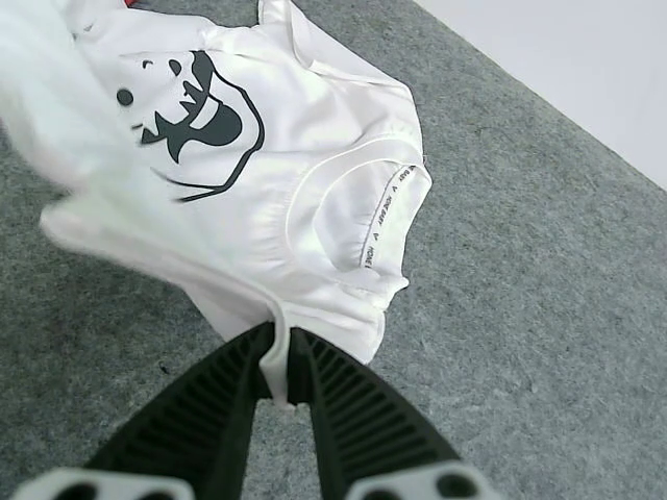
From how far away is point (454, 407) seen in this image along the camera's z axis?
264mm

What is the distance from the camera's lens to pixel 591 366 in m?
0.307

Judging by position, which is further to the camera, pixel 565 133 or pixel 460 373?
pixel 565 133

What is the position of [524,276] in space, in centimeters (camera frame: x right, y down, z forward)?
(13.6, 2.1, 32.6)

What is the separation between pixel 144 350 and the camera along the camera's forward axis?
22.8 cm

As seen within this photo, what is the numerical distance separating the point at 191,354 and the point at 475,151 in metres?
0.260

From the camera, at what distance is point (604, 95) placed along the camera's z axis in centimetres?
39.5

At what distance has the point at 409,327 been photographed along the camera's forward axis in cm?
27.8

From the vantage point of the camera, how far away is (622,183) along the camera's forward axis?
15.78 inches

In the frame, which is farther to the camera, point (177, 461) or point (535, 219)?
point (535, 219)

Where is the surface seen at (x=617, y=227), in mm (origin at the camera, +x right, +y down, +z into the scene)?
(229, -15, 375)

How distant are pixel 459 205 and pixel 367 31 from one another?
0.177m

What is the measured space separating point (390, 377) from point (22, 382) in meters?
0.176

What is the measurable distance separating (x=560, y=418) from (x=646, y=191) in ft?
0.772

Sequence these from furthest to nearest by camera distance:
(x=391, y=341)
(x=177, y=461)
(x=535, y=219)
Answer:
(x=535, y=219) → (x=391, y=341) → (x=177, y=461)

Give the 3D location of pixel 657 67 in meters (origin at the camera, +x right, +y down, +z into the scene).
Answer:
(0.255, -0.138, 0.365)

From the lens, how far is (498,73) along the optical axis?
1.391 ft

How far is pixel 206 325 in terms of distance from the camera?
244 millimetres

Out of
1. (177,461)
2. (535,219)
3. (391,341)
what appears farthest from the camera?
(535,219)

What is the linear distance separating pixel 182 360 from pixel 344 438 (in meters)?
0.163

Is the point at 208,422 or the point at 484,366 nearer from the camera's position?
the point at 208,422

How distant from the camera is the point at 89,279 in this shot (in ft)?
0.776

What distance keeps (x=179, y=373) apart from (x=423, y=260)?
162mm
